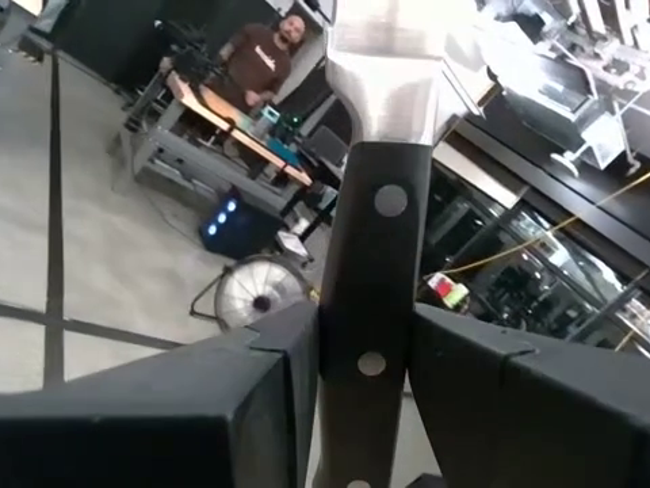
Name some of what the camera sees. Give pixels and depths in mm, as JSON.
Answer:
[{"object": "black-handled steel knife", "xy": [374, 232], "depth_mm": 93}]

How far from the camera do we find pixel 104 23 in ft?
12.823

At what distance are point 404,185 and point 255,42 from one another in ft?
12.304

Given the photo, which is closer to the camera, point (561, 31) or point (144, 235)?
point (144, 235)

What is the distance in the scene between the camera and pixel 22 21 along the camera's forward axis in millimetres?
2120

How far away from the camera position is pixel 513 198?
4.658 metres

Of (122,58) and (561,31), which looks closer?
(561,31)

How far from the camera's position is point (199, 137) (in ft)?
10.169

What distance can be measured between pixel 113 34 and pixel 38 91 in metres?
0.990

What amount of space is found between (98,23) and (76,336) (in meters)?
3.276

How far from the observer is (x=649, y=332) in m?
3.637

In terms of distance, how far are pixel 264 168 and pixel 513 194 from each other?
9.072 ft

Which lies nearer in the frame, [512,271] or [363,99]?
[363,99]

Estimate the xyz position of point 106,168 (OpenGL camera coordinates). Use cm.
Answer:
(-158.1, 54.4, -317.4)

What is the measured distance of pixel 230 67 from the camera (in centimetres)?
342.6

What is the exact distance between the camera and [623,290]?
3.833 m

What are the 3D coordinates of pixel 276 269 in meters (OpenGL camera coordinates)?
(-0.270, -0.141, -2.481)

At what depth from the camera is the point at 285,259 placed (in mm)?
2546
